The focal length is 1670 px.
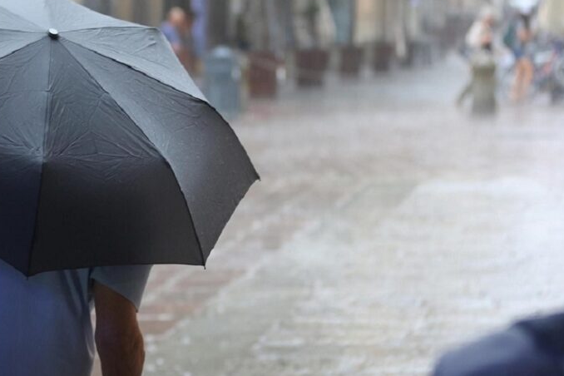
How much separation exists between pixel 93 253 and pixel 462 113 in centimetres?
2295

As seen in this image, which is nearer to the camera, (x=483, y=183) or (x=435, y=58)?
(x=483, y=183)

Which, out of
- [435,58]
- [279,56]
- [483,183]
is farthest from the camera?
[435,58]

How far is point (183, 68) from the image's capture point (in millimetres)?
3754

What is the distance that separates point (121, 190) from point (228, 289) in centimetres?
592

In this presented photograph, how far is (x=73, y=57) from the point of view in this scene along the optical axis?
322 centimetres

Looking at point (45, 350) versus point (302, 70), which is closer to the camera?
point (45, 350)

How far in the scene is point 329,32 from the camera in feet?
161

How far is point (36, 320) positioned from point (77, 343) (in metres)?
0.11

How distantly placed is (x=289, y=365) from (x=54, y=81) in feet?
13.2

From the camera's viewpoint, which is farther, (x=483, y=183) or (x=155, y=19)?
(x=155, y=19)

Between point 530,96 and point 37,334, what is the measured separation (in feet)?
90.6

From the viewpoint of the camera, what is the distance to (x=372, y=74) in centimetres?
4612

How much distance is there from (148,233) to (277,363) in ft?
13.1

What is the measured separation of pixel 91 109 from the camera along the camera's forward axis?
3179mm

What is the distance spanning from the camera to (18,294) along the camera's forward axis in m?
3.04

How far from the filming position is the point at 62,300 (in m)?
3.10

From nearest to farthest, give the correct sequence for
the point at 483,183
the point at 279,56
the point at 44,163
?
the point at 44,163
the point at 483,183
the point at 279,56

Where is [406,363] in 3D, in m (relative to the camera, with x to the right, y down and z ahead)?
(0.52, 0.74, 7.06)

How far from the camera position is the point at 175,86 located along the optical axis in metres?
3.49

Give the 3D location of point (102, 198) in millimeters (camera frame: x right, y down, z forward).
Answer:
(-333, 19, 3099)

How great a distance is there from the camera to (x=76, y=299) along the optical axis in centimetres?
315

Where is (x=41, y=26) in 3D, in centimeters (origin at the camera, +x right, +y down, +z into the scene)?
(-48, -32, 332)
